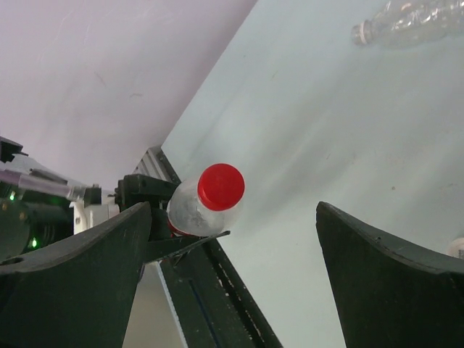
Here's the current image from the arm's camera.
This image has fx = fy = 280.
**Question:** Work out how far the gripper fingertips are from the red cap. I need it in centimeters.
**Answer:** 4.6 centimeters.

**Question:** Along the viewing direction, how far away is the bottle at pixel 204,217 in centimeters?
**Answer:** 26.8 centimeters.

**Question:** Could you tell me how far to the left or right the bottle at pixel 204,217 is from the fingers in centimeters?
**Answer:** Left 2.8 centimeters.

